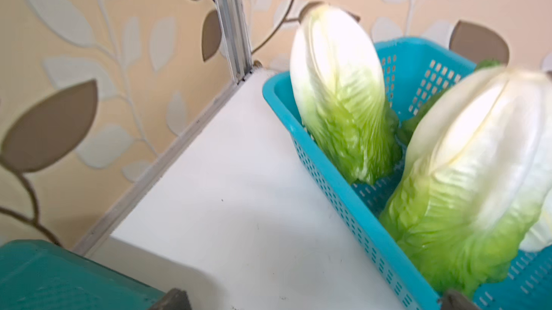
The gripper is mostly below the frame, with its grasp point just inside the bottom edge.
range to the cabbage at (336, 74) (inches):
9.8
fingertip-to-cabbage at (336, 74) lateral offset (inches; count left as positive):
-0.9
